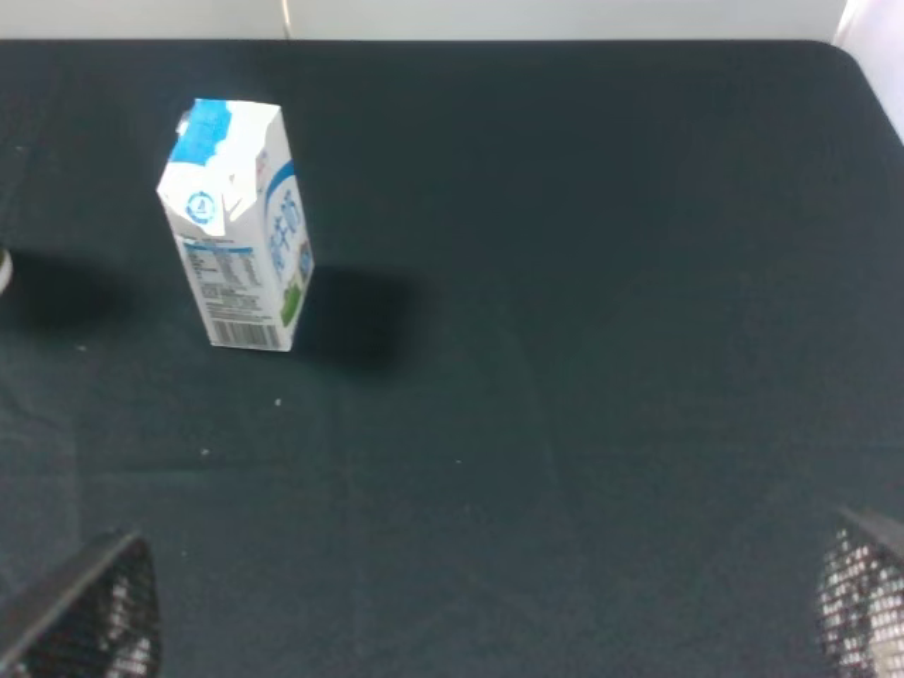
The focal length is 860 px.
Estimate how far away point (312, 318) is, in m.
0.468
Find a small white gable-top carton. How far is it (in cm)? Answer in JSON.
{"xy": [228, 189], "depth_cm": 37.6}
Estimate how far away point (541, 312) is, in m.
0.477
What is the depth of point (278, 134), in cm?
41.0
